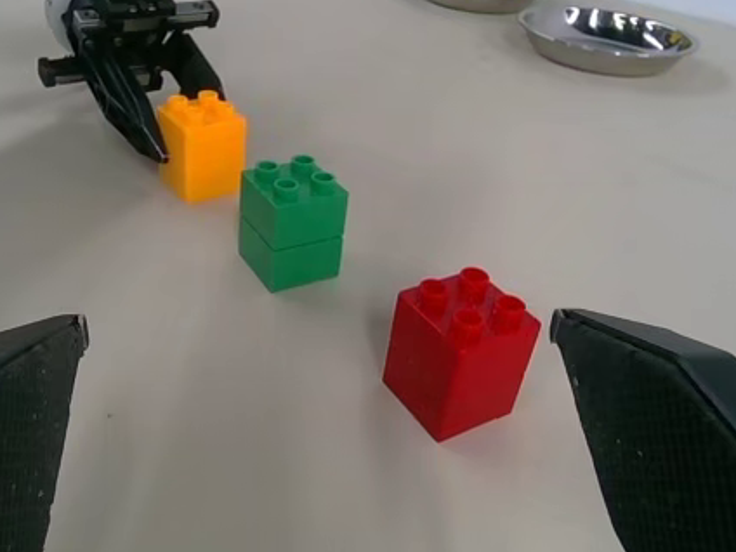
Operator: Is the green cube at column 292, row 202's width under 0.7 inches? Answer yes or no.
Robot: No
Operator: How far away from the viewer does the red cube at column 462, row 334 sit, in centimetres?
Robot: 19.3
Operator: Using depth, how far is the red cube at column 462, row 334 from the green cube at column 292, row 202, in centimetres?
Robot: 8.7
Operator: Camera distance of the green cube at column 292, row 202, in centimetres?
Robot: 25.1
